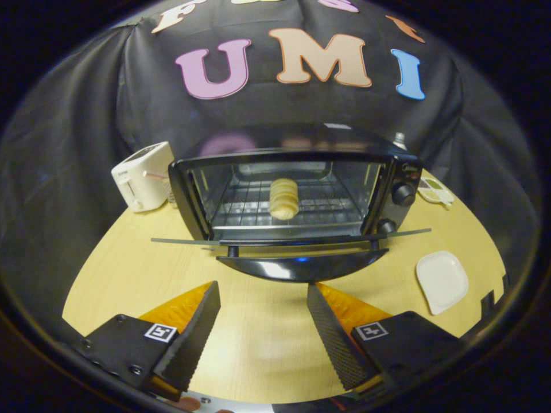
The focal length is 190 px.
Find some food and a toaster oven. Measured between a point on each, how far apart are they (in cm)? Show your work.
Food: pixel (283, 190), depth ≈ 28.7 cm
Toaster oven: pixel (303, 158), depth ≈ 19.1 cm
Gap across the image ≈ 3.0 cm
Depth gap = 28.7 - 19.1 = 9.6 cm
Straight-line distance = sqrt(gap across the image^2 + depth gap^2) = sqrt(3.0^2 + 9.6^2) = 10.1 cm
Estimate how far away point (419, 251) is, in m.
0.289
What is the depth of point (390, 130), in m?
0.565
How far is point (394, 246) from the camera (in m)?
0.317
